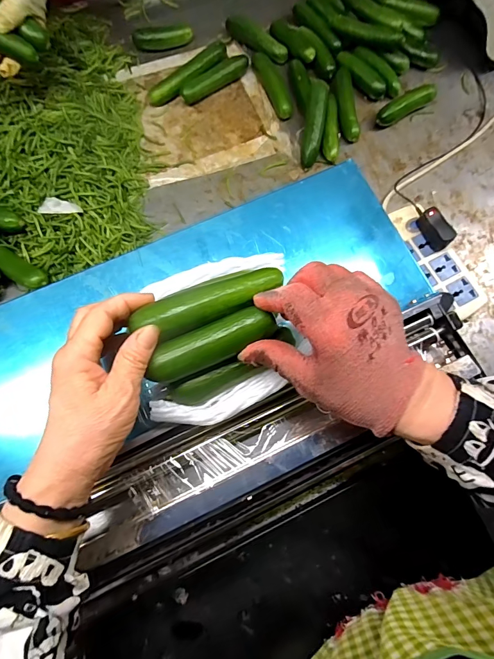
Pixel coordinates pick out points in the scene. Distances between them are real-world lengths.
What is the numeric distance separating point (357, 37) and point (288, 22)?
13.0cm

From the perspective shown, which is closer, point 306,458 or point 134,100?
point 306,458

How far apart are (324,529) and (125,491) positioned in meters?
0.191

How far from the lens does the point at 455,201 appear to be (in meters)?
0.574

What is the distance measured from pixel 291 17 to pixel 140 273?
23.70 inches

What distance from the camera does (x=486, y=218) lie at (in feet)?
1.854

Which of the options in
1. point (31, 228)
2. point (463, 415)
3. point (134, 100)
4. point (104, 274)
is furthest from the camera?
point (134, 100)

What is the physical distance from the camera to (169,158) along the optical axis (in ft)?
1.933

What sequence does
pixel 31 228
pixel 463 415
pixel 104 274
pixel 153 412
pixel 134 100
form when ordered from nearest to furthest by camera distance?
pixel 463 415 < pixel 153 412 < pixel 104 274 < pixel 31 228 < pixel 134 100

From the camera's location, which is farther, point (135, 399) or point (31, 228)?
point (31, 228)

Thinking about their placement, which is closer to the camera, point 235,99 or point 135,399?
point 135,399

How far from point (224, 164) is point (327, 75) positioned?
0.773 ft

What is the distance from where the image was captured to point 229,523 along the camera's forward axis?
0.300m

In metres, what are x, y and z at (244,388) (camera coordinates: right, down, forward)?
(-0.002, 0.050, 0.309)

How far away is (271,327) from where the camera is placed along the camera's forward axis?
288mm

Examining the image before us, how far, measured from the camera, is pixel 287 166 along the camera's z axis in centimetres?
58.7

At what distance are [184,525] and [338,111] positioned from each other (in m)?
0.630

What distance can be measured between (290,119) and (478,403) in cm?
55.0

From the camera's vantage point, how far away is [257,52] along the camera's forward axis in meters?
0.610

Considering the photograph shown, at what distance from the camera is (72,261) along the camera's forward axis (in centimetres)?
53.3

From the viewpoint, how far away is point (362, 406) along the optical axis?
0.802 feet

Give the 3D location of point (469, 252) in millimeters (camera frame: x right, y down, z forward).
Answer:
(340, -118, 554)

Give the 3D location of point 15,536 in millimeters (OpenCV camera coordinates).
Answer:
(-136, 122, 214)
